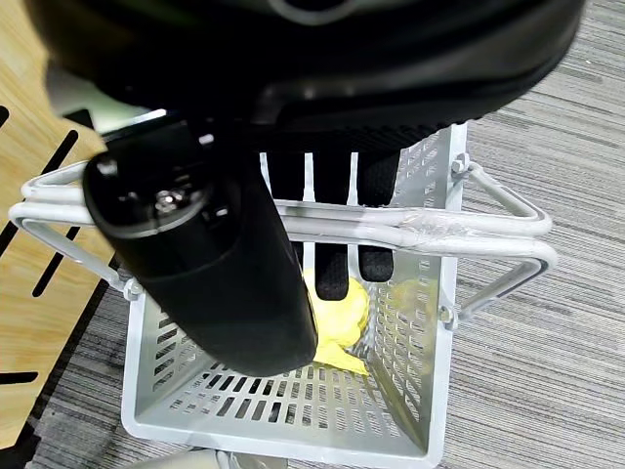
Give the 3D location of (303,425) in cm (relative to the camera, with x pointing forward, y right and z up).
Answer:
(26.6, -0.8, -16.3)

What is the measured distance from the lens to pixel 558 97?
81.5 centimetres

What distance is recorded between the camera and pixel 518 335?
595mm

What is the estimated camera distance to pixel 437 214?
104mm

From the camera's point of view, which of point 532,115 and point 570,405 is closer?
point 570,405

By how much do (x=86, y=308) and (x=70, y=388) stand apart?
0.15 m

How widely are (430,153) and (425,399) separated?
23.3 cm

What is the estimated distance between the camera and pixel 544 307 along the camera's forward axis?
61.4 centimetres

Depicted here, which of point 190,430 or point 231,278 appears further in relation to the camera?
point 190,430

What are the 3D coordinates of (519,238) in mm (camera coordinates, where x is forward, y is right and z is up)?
(108, 75, 2)

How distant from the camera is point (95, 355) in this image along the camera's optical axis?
1.910ft

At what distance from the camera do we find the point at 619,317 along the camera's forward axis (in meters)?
0.61

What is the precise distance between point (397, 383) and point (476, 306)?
0.463 feet

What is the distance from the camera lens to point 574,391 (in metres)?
0.56

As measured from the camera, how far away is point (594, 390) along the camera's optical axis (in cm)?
56.3

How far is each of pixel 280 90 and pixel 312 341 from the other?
0.09 m

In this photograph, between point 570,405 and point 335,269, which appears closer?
point 335,269
